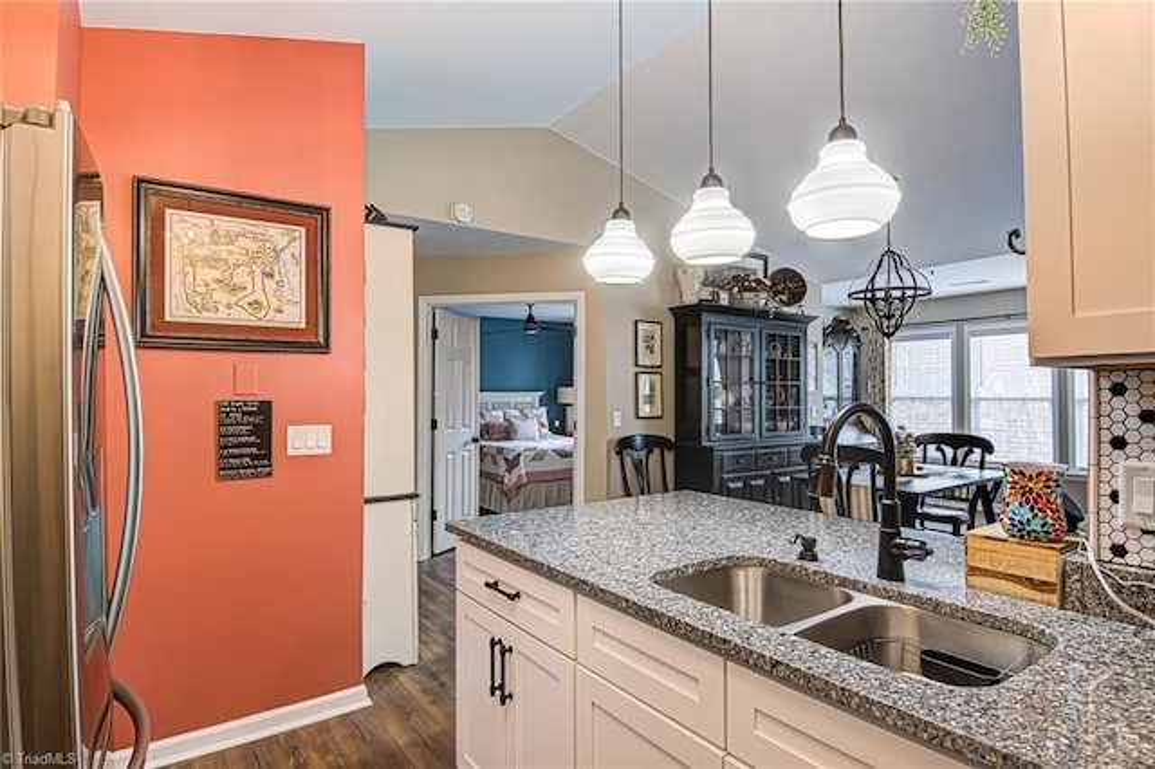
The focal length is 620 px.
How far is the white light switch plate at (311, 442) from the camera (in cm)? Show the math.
Edges: (286, 440), (332, 440)
Physical size ≈ 18.6 cm
Size in the image = 332 - 286 = 46 px
Distance from the camera = focal length · physical size / size in the image = 620 · 18.6 / 46 = 250.7 cm
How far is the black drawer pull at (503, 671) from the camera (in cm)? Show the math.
Edges: (502, 640), (502, 706)
Physical size ≈ 18.3 cm
Size in the image = 706 - 640 = 66 px
Distance from the camera = focal length · physical size / size in the image = 620 · 18.3 / 66 = 171.9 cm
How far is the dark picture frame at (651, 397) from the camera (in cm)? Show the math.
Edges: (648, 370), (649, 419)
Physical size ≈ 37.4 cm
Size in the image = √((649 - 648)² + (419 - 370)²) = 49 px
Distance from the camera = focal length · physical size / size in the image = 620 · 37.4 / 49 = 473.2 cm
